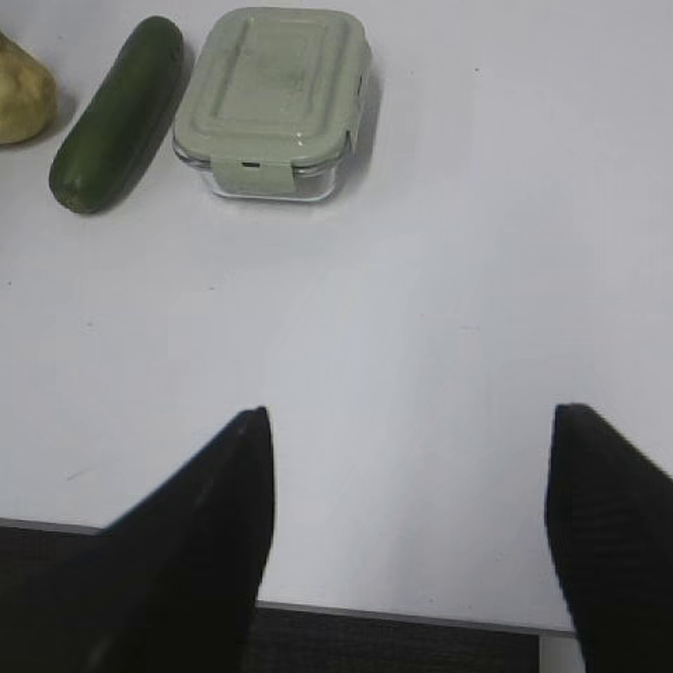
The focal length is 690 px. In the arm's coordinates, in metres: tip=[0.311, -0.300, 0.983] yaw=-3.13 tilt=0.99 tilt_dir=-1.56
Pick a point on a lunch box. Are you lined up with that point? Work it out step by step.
Lunch box: pixel (276, 103)
Going straight down, the gripper lands at: (399, 631)
Error right in the picture ≈ -0.070 m
Error up in the picture ≈ 0.270 m
Picture right, in the arm's axes = (cos(yaw), sin(yaw)) = (cos(-3.13), sin(-3.13)) = (-1.000, -0.012)
Picture up, in the arm's axes = (-sin(yaw), cos(yaw)) = (0.012, -1.000)
Move = error right × picture right + error up × picture up = -0.070 × (-1.000, -0.012) + 0.270 × (0.012, -1.000) = (0.073, -0.269) m
New position = tip + move = (0.311, -0.300) + (0.073, -0.269) = (0.384, -0.569) m
Distance to move = √(0.073² + (-0.269)²) = 0.279 m
Lined up (within 0.02 m)? 0.279 ≥ 0.02, so no
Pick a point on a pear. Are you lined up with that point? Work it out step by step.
Pear: pixel (2, 84)
Going straight down, the gripper lands at: (399, 631)
Error right in the picture ≈ -0.245 m
Error up in the picture ≈ 0.310 m
Picture right, in the arm's axes = (cos(yaw), sin(yaw)) = (cos(-3.13), sin(-3.13)) = (-1.000, -0.012)
Picture up, in the arm's axes = (-sin(yaw), cos(yaw)) = (0.012, -1.000)
Move = error right × picture right + error up × picture up = -0.245 × (-1.000, -0.012) + 0.310 × (0.012, -1.000) = (0.249, -0.307) m
New position = tip + move = (0.311, -0.300) + (0.249, -0.307) = (0.560, -0.607) m
Distance to move = √(0.249² + (-0.307)²) = 0.395 m
Lined up (within 0.02 m)? 0.395 ≥ 0.02, so no
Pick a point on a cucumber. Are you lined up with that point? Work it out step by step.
Cucumber: pixel (118, 114)
Going straight down, the gripper lands at: (399, 631)
Error right in the picture ≈ -0.171 m
Error up in the picture ≈ 0.289 m
Picture right, in the arm's axes = (cos(yaw), sin(yaw)) = (cos(-3.13), sin(-3.13)) = (-1.000, -0.012)
Picture up, in the arm's axes = (-sin(yaw), cos(yaw)) = (0.012, -1.000)
Move = error right × picture right + error up × picture up = -0.171 × (-1.000, -0.012) + 0.289 × (0.012, -1.000) = (0.174, -0.287) m
New position = tip + move = (0.311, -0.300) + (0.174, -0.287) = (0.485, -0.587) m
Distance to move = √(0.174² + (-0.287)²) = 0.336 m
Lined up (within 0.02 m)? 0.336 ≥ 0.02, so no
